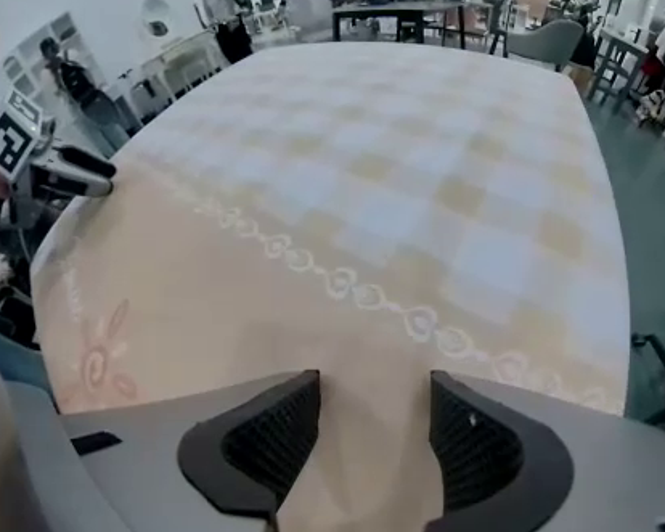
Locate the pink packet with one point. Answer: not in the image
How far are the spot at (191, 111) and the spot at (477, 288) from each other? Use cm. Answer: 51.9 centimetres
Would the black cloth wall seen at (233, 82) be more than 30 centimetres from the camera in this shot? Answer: no black cloth wall in view
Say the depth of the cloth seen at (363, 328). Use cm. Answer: 13.2 centimetres
